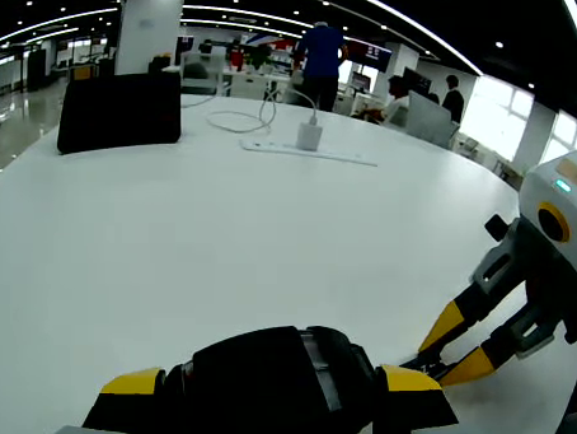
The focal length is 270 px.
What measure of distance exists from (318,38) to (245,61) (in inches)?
57.41

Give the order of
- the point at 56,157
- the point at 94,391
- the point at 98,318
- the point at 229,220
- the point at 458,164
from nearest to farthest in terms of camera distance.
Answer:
1. the point at 94,391
2. the point at 98,318
3. the point at 229,220
4. the point at 56,157
5. the point at 458,164

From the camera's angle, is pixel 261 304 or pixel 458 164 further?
pixel 458 164

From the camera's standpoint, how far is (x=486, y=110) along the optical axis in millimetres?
4446

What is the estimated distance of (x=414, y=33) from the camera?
4341 millimetres

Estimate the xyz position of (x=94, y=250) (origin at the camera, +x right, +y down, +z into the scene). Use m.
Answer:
(-0.168, 0.025, 0.191)

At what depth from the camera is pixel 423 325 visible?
0.676 feet

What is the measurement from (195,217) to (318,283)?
0.139 m

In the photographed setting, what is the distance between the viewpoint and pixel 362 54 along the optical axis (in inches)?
144.53

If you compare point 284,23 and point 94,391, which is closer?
point 94,391

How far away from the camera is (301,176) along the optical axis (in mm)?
412

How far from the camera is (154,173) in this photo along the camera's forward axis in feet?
1.057

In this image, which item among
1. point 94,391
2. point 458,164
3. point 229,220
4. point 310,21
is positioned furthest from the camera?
point 310,21

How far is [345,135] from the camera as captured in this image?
75.9cm

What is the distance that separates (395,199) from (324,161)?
151 millimetres

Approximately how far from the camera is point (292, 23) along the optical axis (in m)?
5.277

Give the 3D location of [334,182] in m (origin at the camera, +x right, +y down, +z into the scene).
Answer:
(0.072, -0.054, 0.419)

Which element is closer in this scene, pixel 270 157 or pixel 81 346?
pixel 81 346

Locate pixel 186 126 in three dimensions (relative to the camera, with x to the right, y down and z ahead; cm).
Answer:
(-21.2, -19.2, 51.7)

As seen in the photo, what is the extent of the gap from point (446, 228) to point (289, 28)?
22.108 ft

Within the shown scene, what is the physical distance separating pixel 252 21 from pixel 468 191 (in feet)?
21.877

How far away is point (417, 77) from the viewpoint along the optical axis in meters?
3.423

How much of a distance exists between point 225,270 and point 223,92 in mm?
3245
